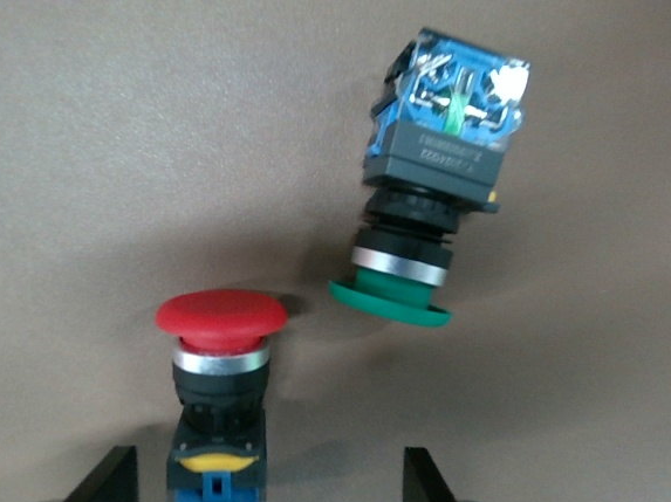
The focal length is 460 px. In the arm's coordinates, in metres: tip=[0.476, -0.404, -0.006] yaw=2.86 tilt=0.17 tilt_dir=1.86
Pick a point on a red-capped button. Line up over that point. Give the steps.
Red-capped button: at (217, 322)
Going straight down, the gripper lands at: (271, 457)
Error right in the picture ≈ -0.014 m
Error up in the picture ≈ 0.059 m
Picture right, in the arm's axes = (cos(yaw), sin(yaw)) = (cos(2.86), sin(2.86)) = (-0.961, 0.278)
Picture up, in the arm's axes = (-sin(yaw), cos(yaw)) = (-0.278, -0.961)
Move = error right × picture right + error up × picture up = -0.014 × (-0.961, 0.278) + 0.059 × (-0.278, -0.961) = (-0.003, -0.061) m
Goal = tip + move = (0.476, -0.404) + (-0.003, -0.061) = (0.473, -0.465) m
Distance to move = √((-0.003)² + (-0.061)²) = 0.061 m
Lined up already (within 0.02 m)? 0.061 ≥ 0.02, so no
